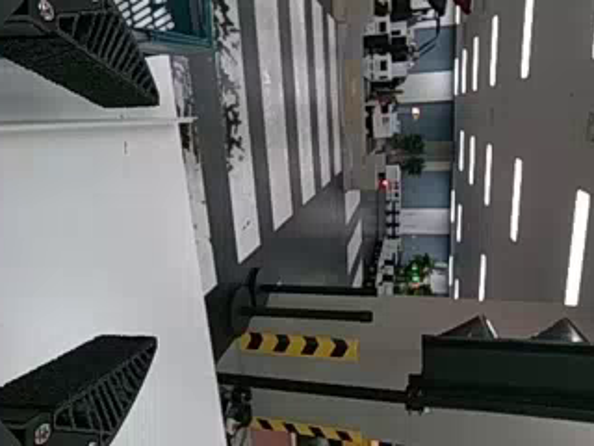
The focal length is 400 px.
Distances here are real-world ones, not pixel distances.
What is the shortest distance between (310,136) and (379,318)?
2.435 metres

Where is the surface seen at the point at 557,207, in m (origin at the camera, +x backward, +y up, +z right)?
(-4.310, 0.173, 2.864)

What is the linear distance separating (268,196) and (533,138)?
12.927 ft

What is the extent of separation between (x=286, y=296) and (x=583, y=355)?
2184 millimetres

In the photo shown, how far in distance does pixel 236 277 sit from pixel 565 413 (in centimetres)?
190.4

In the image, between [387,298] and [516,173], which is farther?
[516,173]

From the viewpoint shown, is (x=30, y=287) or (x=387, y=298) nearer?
(x=30, y=287)

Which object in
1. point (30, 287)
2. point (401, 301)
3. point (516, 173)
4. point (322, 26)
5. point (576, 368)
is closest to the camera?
point (30, 287)

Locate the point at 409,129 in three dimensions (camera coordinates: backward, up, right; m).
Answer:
(-13.959, 3.286, 3.936)

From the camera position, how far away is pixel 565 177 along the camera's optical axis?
408.5 centimetres

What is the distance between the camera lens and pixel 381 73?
857.0 cm

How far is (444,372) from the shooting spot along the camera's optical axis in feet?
5.401

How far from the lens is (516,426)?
232.1 cm

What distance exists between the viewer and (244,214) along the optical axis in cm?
280.4

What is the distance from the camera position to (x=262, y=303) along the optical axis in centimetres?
309.3

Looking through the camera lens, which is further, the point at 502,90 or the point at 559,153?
the point at 502,90

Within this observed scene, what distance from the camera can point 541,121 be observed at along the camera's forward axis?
192.38 inches

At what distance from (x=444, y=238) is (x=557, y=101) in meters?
10.346

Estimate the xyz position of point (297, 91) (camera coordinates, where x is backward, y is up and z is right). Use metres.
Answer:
(-4.049, 1.320, 0.012)

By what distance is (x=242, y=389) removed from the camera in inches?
103.97

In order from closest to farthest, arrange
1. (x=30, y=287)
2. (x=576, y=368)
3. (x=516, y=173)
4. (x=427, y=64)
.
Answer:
(x=30, y=287) < (x=576, y=368) < (x=516, y=173) < (x=427, y=64)

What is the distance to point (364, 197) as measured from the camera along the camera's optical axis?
951.5 centimetres

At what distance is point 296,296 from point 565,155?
318.8cm
